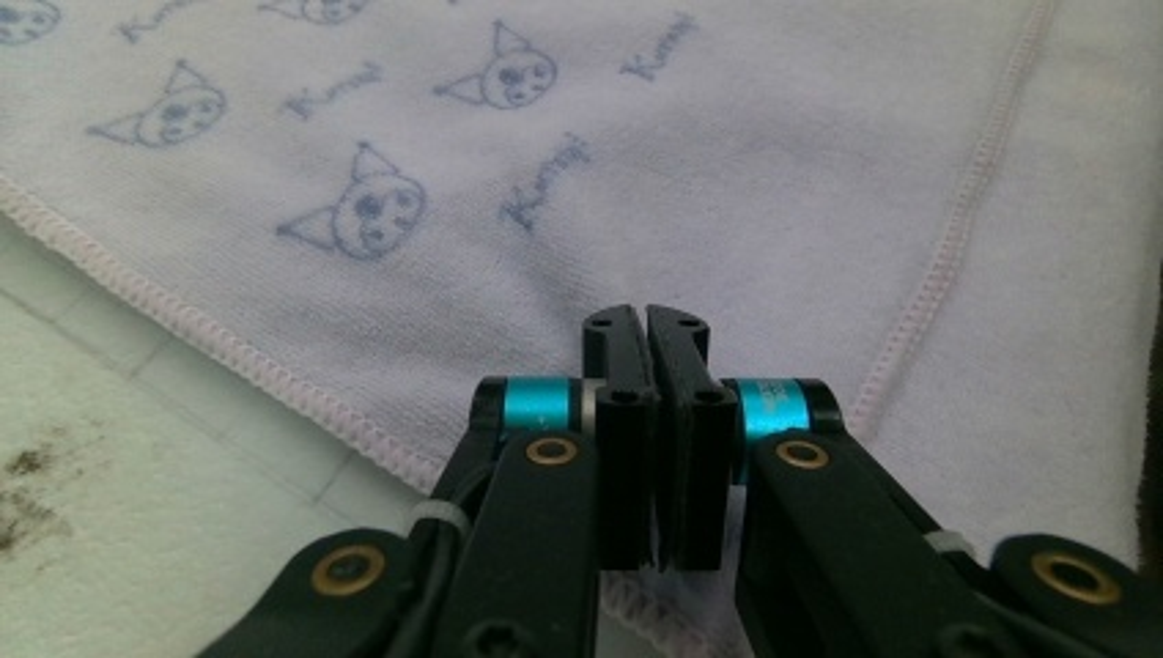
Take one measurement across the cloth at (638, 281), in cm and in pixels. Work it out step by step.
Real size ≈ 22.2 cm
Edges: (100, 281), (1150, 281)
Apparent size = 1150 − 100 = 1050 px
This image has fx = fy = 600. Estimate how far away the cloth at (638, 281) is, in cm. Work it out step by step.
Distance = focal length × real size / apparent size = 600 × 22.2 / 1050 = 12.7 cm
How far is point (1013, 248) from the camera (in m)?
0.13
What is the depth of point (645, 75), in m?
0.16
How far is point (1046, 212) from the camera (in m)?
0.14
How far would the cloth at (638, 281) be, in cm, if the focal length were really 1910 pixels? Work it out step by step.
Distance = focal length × real size / apparent size = 1910 × 22.2 / 1050 = 40.4 cm
